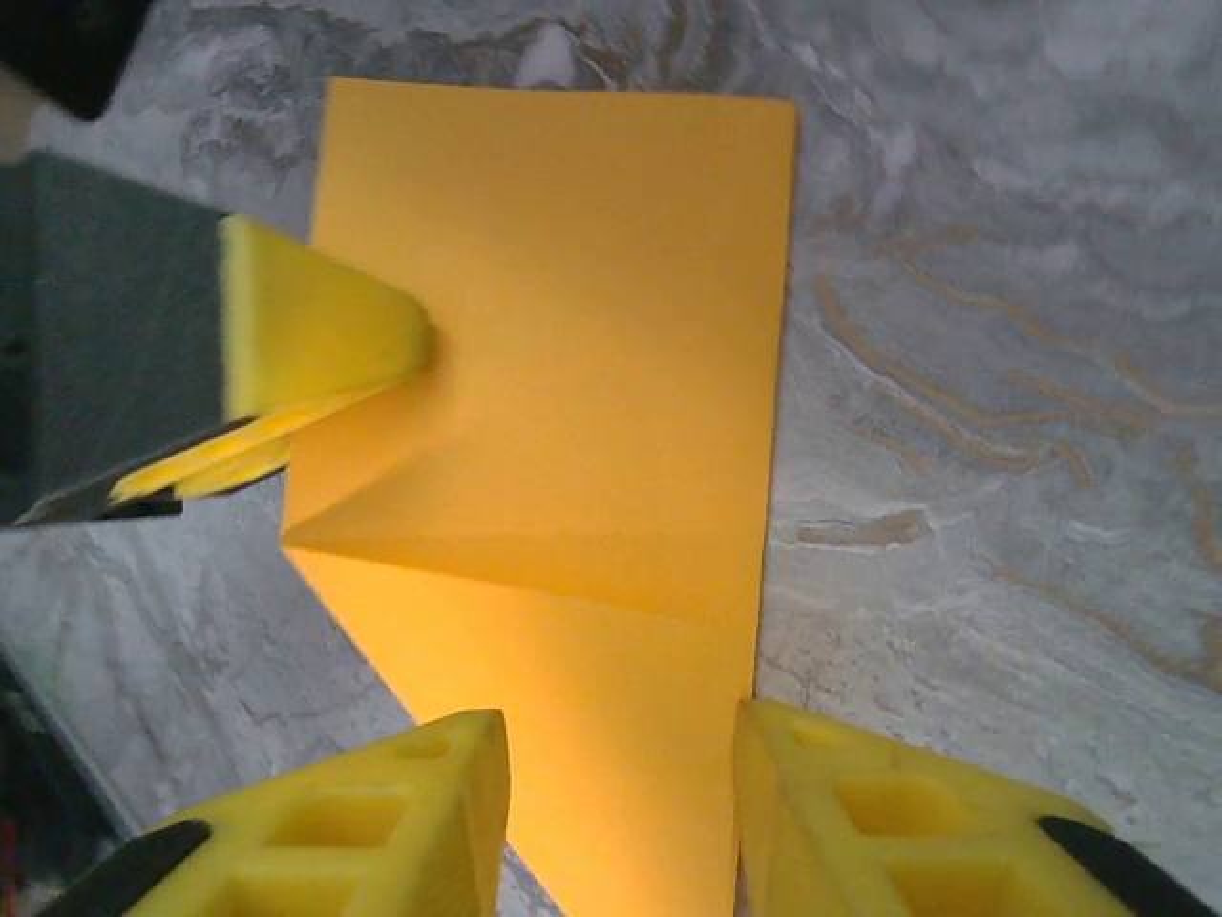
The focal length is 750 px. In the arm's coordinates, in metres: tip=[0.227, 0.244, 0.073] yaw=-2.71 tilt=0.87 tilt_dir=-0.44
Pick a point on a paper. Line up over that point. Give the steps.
Paper: at (573, 383)
Going straight down, the gripper lands at: (813, 690)
Gap right in the image: about -0.038 m
Gap up in the image: about 0.061 m
Image right, in the arm's axes = (cos(yaw), sin(yaw)) = (cos(-2.71), sin(-2.71)) = (-0.908, -0.418)
Image up, in the arm's axes = (-sin(yaw), cos(yaw)) = (0.418, -0.908)
Move = gap right * image right + gap up * image up = -0.038 * (-0.908, -0.418) + 0.061 * (0.418, -0.908) = (0.060, -0.040) m
Goal = tip + move = (0.227, 0.244) + (0.060, -0.040) = (0.287, 0.204) m
Length of the move = sqrt(0.060^2 + (-0.040)^2) = 0.072 m
Already lined up (within 0.02 m)? 0.072 >= 0.02, so no
